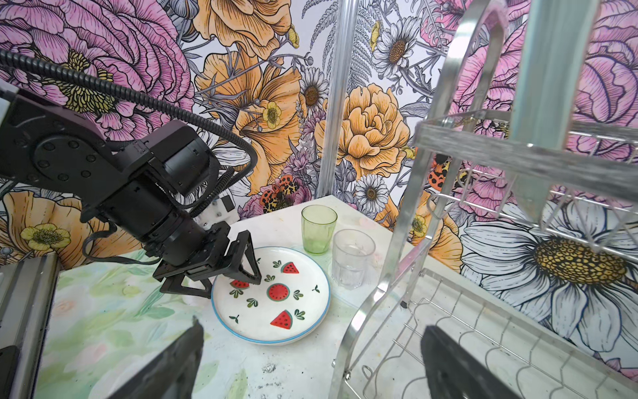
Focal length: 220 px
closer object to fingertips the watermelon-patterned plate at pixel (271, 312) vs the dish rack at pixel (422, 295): the watermelon-patterned plate
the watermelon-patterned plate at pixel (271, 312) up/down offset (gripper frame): down by 8.6 inches
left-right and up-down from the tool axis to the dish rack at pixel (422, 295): right by 9.1 inches / down by 10.5 inches
